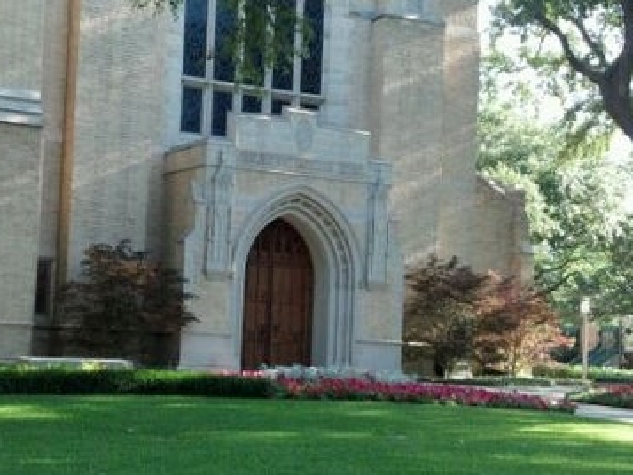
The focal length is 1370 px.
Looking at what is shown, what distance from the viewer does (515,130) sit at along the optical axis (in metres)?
59.1

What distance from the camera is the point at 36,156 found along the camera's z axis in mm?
24700

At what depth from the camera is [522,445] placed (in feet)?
40.7

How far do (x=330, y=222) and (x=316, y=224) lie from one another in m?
0.29

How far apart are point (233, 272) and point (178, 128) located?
3982 mm

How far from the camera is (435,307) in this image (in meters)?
28.3

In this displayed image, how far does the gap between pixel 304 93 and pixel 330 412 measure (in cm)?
1462

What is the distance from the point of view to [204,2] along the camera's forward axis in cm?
2783

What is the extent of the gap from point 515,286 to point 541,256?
26.4m

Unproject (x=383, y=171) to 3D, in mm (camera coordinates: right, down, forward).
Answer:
(1322, -1309, 27103)

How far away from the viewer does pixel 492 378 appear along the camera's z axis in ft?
91.0

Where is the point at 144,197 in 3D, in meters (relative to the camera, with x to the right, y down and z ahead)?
(-3.38, -0.79, 26.81)

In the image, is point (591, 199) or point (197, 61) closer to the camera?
point (197, 61)

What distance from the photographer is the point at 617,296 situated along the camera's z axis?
55160mm

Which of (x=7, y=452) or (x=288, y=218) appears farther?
(x=288, y=218)

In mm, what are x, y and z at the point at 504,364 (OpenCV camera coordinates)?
(3961, 2679, 29240)

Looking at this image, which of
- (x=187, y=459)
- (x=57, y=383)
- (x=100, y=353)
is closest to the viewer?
(x=187, y=459)

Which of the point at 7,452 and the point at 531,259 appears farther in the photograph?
the point at 531,259

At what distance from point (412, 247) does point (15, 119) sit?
9.32 m

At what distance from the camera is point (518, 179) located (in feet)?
174

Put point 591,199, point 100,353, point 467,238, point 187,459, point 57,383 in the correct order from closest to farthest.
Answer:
point 187,459 → point 57,383 → point 100,353 → point 467,238 → point 591,199

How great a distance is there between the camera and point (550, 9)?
28.8 meters

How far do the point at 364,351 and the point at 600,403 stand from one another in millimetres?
6289
